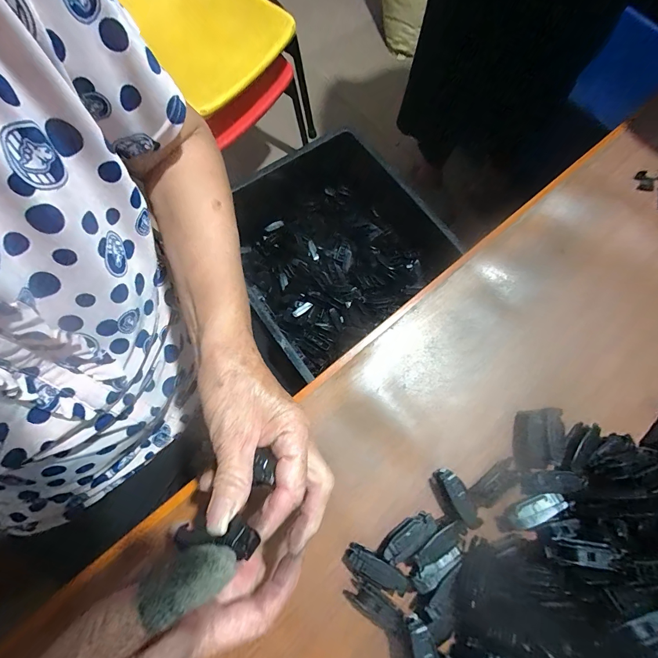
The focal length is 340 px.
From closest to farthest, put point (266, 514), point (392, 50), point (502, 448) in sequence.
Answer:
point (266, 514) < point (502, 448) < point (392, 50)

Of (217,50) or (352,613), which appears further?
(217,50)

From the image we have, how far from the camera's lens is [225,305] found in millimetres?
242

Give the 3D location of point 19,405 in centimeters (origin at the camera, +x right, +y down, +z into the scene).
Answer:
(-22.1, 5.5, 24.6)

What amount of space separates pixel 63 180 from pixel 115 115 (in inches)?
2.36

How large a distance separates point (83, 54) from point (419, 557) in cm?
39.5

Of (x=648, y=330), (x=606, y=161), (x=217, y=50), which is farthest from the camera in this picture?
(x=217, y=50)

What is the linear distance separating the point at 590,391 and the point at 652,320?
120mm

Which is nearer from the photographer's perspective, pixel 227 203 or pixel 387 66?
pixel 227 203

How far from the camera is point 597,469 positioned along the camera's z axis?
29.5 centimetres

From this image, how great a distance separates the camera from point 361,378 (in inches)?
12.85

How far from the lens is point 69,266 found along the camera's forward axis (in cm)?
22.5

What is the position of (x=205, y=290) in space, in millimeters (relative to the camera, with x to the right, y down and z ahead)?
(-90, -28, 251)

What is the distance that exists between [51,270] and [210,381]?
127mm

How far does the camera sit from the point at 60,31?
0.176 meters

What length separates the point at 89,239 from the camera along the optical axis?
0.734 ft

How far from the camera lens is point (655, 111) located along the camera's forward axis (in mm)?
503

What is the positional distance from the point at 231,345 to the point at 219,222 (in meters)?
0.114

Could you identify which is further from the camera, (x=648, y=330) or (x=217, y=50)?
(x=217, y=50)

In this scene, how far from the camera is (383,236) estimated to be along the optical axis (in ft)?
2.706

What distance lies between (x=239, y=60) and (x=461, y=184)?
2.593 ft

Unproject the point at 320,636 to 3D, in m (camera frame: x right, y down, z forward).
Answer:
(-0.006, 0.237, 0.265)

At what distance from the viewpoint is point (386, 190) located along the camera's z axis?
31.24 inches
